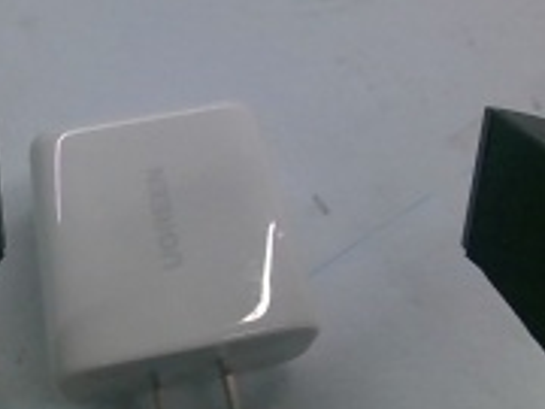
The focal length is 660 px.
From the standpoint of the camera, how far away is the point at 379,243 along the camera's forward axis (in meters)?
0.15

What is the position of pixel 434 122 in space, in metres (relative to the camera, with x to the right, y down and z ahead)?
(0.040, -0.021, 0.170)

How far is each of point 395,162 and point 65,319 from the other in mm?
88

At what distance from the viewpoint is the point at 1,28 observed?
0.548 ft

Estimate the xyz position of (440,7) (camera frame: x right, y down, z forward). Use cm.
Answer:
(4.7, -5.5, 18.8)

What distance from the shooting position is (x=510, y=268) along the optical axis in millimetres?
103

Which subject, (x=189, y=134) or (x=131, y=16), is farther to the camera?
(x=131, y=16)

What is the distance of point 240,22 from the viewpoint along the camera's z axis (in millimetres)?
178

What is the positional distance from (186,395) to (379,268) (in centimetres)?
5.0

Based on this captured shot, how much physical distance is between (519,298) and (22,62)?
0.13 metres

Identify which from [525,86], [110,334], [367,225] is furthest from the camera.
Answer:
[525,86]

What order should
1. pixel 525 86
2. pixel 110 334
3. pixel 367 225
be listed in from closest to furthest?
pixel 110 334 < pixel 367 225 < pixel 525 86

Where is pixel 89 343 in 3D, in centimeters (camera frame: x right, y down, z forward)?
(-3.1, 2.4, 11.0)

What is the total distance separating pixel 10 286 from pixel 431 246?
93mm

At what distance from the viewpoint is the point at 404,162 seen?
16.4 centimetres

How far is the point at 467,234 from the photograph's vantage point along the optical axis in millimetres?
120

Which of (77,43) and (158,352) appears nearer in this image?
(158,352)

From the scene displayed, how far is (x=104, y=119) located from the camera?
0.518 ft

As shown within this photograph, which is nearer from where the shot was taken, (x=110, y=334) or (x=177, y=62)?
(x=110, y=334)

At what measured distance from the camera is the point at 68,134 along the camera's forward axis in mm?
126

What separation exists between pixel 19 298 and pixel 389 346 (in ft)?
0.26

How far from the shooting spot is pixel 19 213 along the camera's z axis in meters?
0.14
